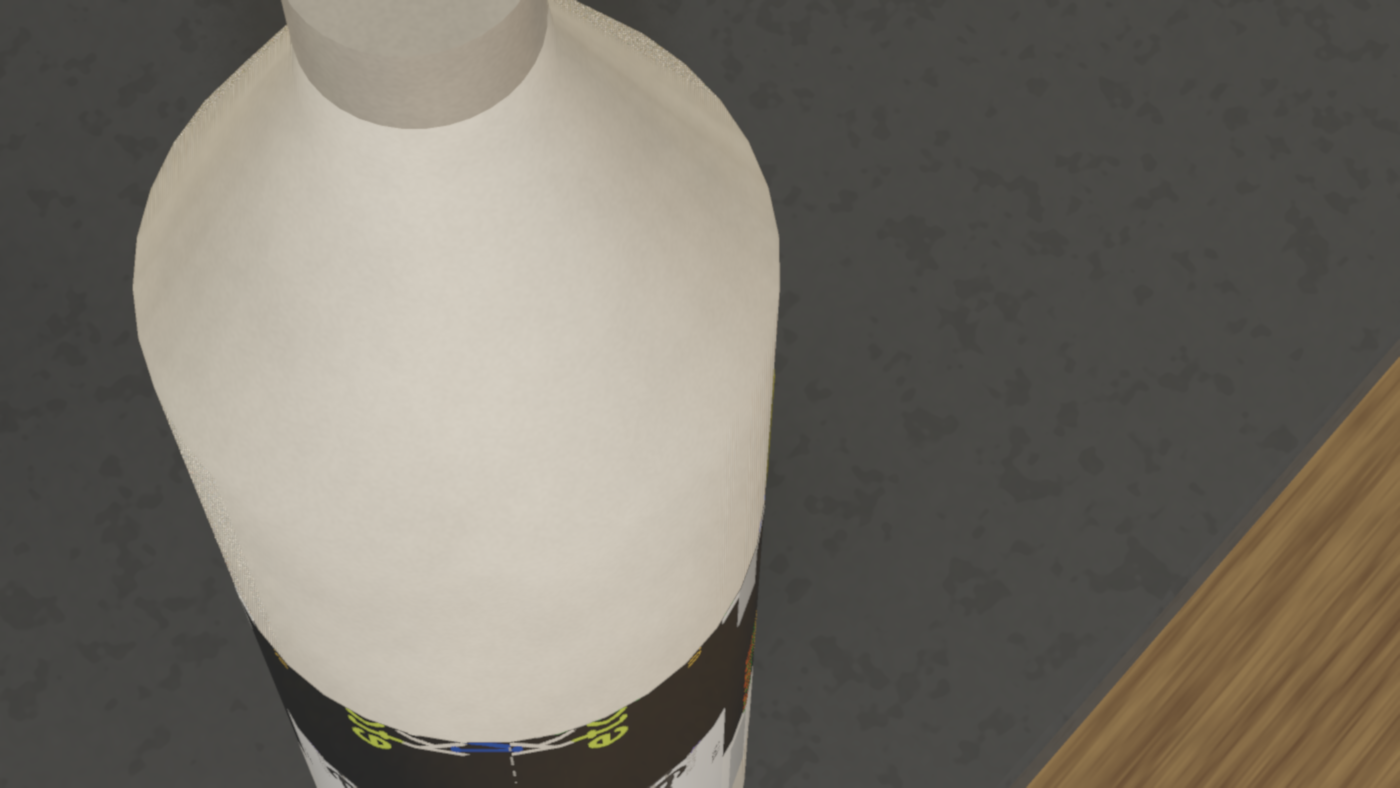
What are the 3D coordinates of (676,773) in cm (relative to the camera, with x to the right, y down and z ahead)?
(-0.4, 6.6, 49.4)

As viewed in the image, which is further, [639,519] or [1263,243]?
[1263,243]

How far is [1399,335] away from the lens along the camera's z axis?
64.2cm

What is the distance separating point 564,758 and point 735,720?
69 mm

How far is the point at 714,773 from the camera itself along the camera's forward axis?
52.2cm

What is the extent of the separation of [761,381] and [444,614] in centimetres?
5.4

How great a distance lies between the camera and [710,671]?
0.463 meters

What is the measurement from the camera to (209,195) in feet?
1.181

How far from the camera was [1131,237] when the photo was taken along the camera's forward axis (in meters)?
0.651

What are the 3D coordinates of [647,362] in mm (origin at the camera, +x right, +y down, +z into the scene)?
(-7, -4, 362)

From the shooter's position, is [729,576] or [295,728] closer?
[729,576]

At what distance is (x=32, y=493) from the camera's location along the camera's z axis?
2.043 ft

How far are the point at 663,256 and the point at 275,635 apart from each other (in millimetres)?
110

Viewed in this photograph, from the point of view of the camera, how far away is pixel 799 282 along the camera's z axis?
0.645 m

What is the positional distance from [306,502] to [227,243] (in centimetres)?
3.6

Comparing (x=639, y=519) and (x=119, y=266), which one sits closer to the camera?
(x=639, y=519)

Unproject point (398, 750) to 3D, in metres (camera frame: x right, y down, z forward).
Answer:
(-0.048, 0.057, 0.451)

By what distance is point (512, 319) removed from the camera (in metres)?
0.346

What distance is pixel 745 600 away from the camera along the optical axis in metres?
0.463

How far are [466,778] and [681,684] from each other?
0.126 ft

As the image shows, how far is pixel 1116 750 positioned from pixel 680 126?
1.107 metres

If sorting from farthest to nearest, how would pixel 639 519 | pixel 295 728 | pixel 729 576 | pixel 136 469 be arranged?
1. pixel 136 469
2. pixel 295 728
3. pixel 729 576
4. pixel 639 519

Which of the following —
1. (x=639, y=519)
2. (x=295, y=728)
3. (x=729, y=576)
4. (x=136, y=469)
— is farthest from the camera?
(x=136, y=469)
